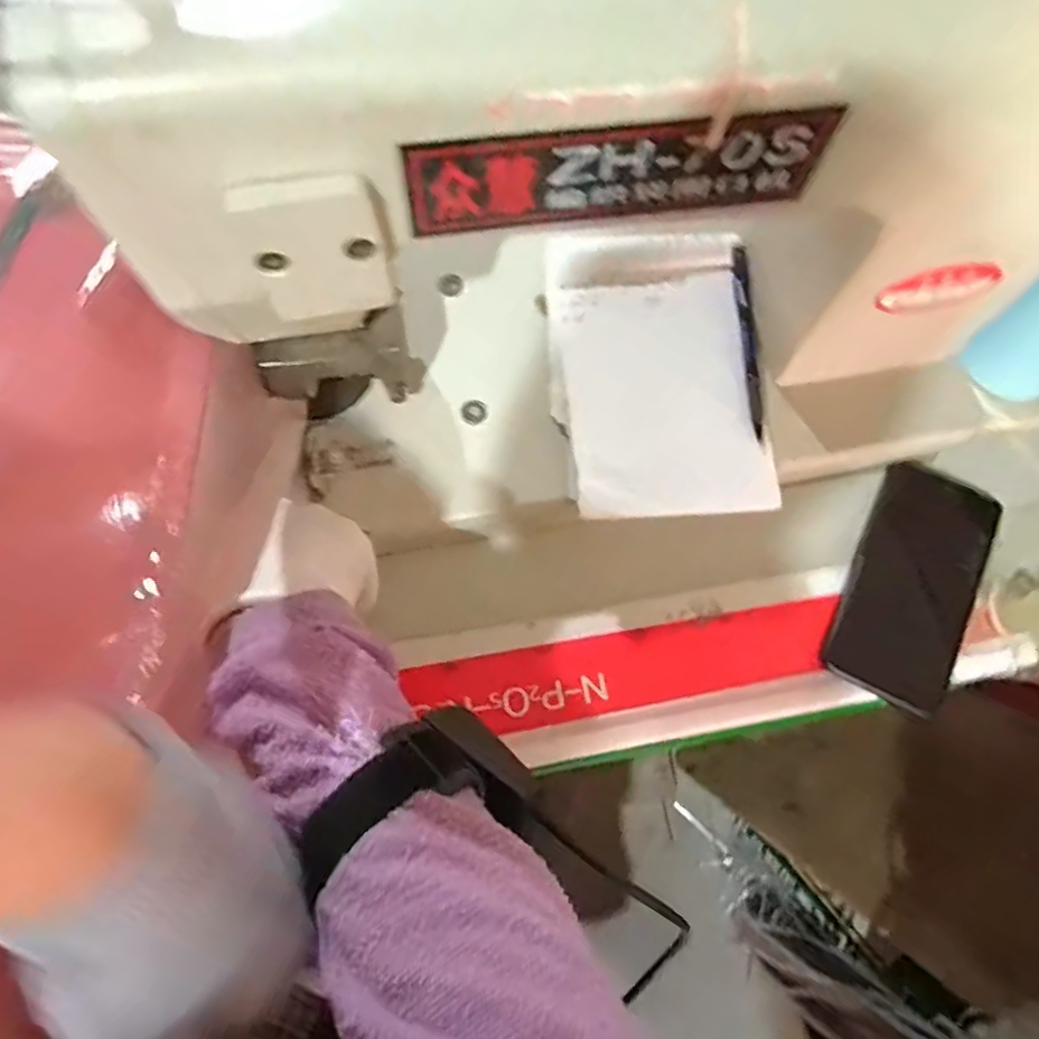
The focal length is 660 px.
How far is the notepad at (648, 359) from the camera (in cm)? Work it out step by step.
Edges: (662, 234), (662, 518)
Actual size ≈ 18.6 cm
Apparent size = 518 − 234 = 284 px
Depth = focal length × actual size / apparent size = 660 × 18.6 / 284 = 43.2 cm
